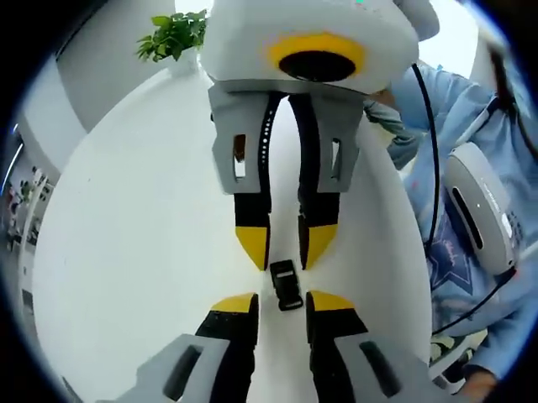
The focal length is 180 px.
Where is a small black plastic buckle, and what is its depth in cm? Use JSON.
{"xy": [286, 285], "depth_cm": 13.0}
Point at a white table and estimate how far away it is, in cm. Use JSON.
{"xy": [126, 253], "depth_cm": 15.1}
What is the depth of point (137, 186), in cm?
20.1
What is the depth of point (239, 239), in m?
0.11
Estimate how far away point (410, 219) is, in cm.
16.1
